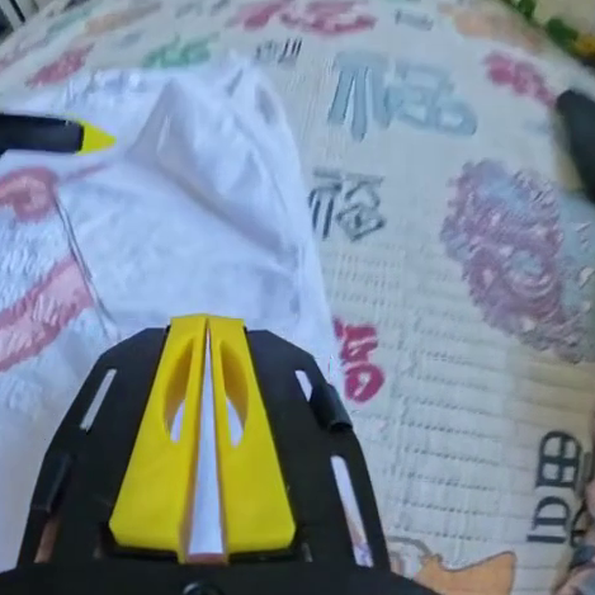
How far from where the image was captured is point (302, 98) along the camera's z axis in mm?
338

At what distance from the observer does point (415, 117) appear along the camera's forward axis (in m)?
0.323

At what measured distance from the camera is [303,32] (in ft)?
1.380

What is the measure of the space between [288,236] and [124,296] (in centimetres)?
12.4

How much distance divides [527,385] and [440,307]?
3.03 inches

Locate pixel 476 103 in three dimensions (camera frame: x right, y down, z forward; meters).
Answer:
(0.203, -0.208, 0.344)

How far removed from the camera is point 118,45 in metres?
0.461

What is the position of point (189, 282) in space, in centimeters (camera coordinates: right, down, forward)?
(-7.4, -1.1, 23.8)

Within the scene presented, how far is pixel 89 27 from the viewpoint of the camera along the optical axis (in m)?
0.551

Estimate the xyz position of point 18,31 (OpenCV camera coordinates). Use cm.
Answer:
(-79.9, -88.2, 71.6)

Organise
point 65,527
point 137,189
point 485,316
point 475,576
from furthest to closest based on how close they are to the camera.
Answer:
point 137,189 → point 485,316 → point 475,576 → point 65,527

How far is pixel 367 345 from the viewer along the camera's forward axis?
0.714ft

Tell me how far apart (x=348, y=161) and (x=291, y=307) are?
0.467ft

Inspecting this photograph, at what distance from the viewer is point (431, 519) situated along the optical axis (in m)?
0.170

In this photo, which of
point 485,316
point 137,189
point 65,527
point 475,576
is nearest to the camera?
point 65,527

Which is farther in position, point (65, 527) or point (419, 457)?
point (419, 457)

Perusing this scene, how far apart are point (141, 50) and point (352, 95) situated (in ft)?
1.110

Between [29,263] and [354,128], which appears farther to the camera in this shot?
[354,128]

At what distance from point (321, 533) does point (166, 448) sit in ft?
0.119

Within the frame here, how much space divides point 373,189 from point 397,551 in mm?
244

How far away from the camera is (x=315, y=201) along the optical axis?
27.1cm

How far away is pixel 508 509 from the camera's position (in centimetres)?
17.2

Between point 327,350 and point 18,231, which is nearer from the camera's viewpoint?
point 327,350
